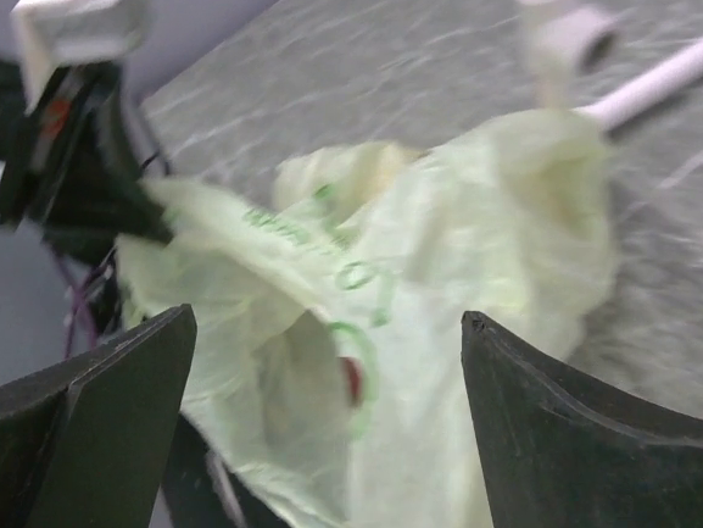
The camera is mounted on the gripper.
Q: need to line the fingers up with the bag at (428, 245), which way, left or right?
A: right
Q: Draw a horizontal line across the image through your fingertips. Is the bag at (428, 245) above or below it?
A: above
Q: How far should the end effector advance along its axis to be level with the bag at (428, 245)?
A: roughly 79 mm
